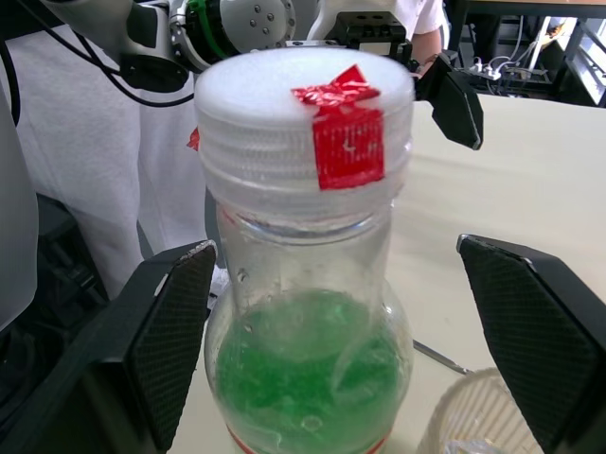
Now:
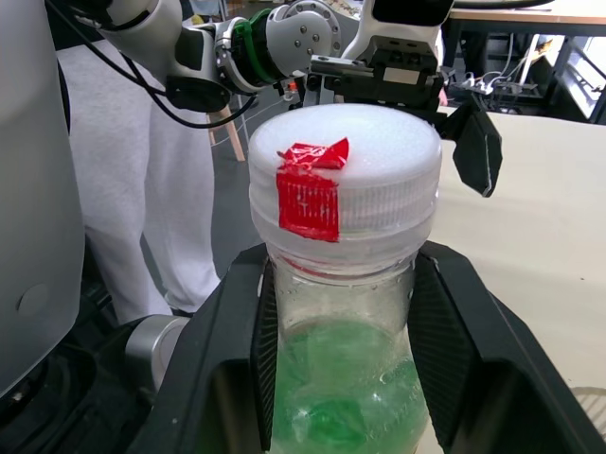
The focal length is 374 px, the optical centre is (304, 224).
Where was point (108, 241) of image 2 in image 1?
[97, 224]
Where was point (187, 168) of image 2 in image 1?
[179, 152]
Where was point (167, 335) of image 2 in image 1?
hidden
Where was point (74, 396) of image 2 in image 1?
[39, 372]
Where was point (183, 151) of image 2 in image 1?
[174, 135]
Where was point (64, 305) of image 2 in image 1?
[20, 281]
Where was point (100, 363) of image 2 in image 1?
[70, 341]
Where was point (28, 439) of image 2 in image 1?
out of view
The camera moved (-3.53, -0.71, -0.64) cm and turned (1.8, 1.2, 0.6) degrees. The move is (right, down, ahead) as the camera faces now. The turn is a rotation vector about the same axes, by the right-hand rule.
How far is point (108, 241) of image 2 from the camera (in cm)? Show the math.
In image 1: (97, 224)
Lens distortion: small
Corrected for the turn = (97, 224) rotated by (-1.8, -1.2, -0.6) degrees = (87, 238)
Shift in x = 87 - 108 = -21 px
Pixels from centre = 87 - 304 = -217 px
Depth = (focal length * move right - pixels from centre * move ahead) / shift = (374 * (-3.53) - (-217) * (-0.64)) / (-21) = (-1320.22 - 138.88) / (-21) = -1459.1 / (-21) = 69.5 cm
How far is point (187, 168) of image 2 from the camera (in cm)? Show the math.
In image 1: (179, 152)
Lens distortion: small
Corrected for the turn = (179, 152) rotated by (-1.8, -1.2, -0.6) degrees = (170, 165)
Shift in x = 170 - 187 = -17 px
Pixels from centre = 170 - 304 = -134 px
Depth = (focal length * move right - pixels from centre * move ahead) / shift = (374 * (-3.53) - (-134) * (-0.64)) / (-17) = (-1320.22 - 85.76) / (-17) = -1405.98 / (-17) = 82.7 cm
